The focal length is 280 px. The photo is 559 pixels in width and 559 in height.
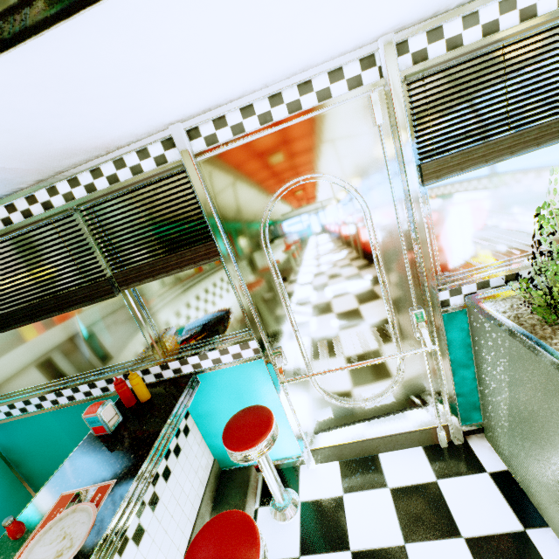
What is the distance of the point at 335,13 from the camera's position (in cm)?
104

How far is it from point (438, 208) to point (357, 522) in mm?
2117

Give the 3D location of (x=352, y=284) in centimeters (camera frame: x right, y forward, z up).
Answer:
(48, 185, -3)

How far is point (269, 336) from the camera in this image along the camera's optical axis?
199cm

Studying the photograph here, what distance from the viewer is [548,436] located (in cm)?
134

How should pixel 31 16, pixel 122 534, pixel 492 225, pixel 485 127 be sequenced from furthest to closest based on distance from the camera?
pixel 492 225, pixel 485 127, pixel 122 534, pixel 31 16

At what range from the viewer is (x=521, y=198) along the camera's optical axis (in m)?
1.63

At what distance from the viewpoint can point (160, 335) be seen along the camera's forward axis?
2.11m

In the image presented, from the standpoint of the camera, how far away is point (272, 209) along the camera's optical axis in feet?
5.64

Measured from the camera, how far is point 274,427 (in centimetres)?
184

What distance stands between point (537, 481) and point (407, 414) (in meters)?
0.74

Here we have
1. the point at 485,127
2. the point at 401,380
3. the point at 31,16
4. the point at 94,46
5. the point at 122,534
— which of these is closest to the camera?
the point at 31,16

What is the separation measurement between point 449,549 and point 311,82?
2733mm

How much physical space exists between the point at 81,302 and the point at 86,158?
0.96 metres

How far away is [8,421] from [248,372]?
7.31ft

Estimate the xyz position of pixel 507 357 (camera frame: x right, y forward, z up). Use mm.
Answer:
(1215, 1487, -416)

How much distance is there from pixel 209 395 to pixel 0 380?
1818mm

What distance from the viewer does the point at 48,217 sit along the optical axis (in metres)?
1.77

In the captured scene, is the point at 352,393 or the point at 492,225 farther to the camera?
the point at 352,393

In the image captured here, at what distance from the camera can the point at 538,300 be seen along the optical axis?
1.35 m

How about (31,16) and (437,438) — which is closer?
(31,16)

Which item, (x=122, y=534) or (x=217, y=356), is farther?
(x=217, y=356)

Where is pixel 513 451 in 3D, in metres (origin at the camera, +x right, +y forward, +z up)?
(1.45, 1.74, -1.07)
